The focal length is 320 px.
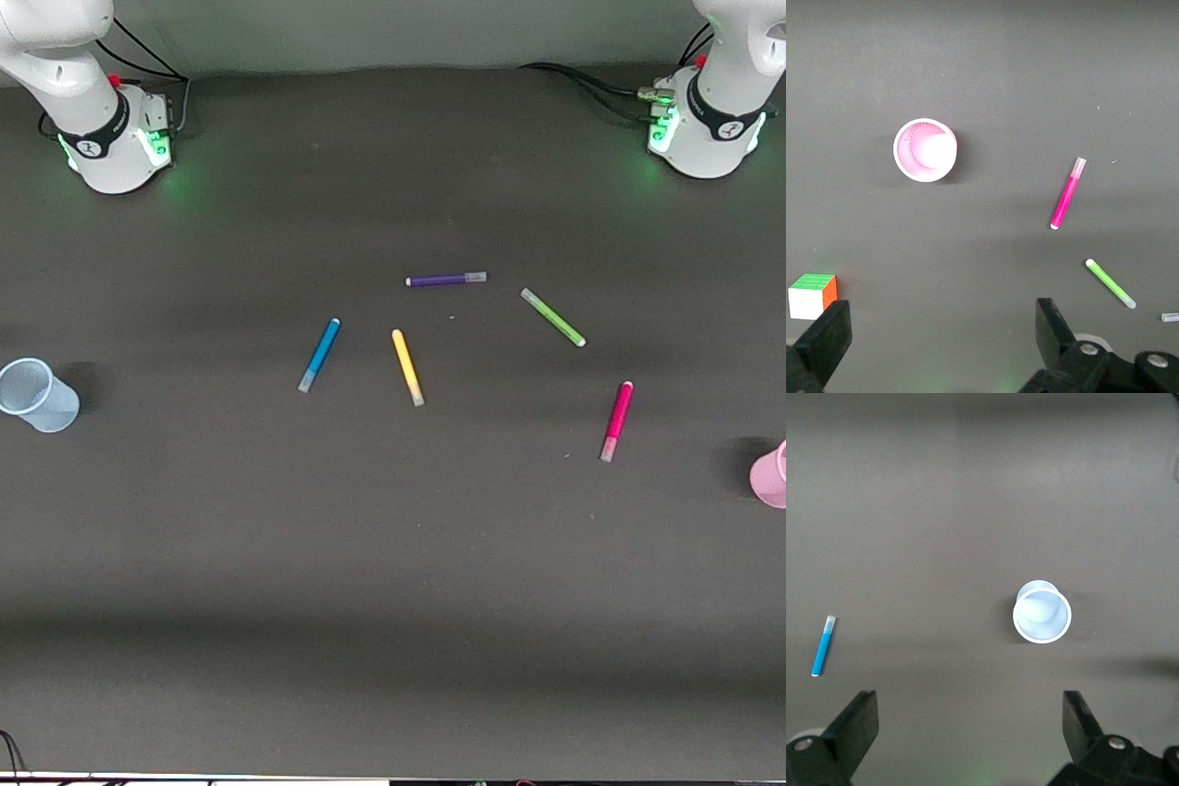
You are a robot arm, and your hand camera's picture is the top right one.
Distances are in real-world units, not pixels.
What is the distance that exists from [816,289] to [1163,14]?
0.731 meters

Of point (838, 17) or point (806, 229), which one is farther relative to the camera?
point (806, 229)

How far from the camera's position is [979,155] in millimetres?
550

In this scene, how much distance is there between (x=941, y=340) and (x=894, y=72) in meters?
0.510

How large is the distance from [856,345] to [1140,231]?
1.949ft

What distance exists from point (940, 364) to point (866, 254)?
27.5cm

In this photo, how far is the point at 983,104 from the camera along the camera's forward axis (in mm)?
532

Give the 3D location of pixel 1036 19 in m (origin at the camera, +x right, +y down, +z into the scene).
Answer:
(0.084, -0.280, 0.506)

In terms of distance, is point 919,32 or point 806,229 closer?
point 919,32

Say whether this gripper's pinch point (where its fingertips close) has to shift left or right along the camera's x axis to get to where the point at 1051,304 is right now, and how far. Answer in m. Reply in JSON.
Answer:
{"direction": "right", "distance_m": 0.050}

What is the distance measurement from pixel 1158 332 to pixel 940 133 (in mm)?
569

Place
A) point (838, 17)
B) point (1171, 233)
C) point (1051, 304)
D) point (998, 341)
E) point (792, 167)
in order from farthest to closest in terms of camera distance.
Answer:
1. point (998, 341)
2. point (1171, 233)
3. point (792, 167)
4. point (838, 17)
5. point (1051, 304)

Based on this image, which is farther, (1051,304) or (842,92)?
(842,92)

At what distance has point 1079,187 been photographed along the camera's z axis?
56.8 cm

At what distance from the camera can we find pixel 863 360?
2.088 ft

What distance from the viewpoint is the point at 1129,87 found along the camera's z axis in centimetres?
53.4

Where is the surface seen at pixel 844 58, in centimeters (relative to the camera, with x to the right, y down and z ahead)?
(-22.7, -22.7, 50.9)

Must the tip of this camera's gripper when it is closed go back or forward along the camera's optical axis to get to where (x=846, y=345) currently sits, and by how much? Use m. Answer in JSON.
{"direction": "back", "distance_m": 0.021}

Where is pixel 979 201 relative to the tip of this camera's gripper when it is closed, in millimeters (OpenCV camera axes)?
(14, -54, 406)

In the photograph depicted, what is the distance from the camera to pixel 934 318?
2.028 feet

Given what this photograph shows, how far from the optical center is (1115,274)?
606 mm

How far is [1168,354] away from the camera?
10.2cm

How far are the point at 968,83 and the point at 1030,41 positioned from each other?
11.9cm

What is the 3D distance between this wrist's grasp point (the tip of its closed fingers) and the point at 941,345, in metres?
0.530

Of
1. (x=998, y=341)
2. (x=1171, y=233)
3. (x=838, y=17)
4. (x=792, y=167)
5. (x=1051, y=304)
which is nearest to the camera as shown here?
(x=1051, y=304)

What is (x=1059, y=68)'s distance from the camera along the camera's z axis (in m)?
0.523

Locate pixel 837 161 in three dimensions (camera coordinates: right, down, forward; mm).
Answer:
(-255, -63, 545)
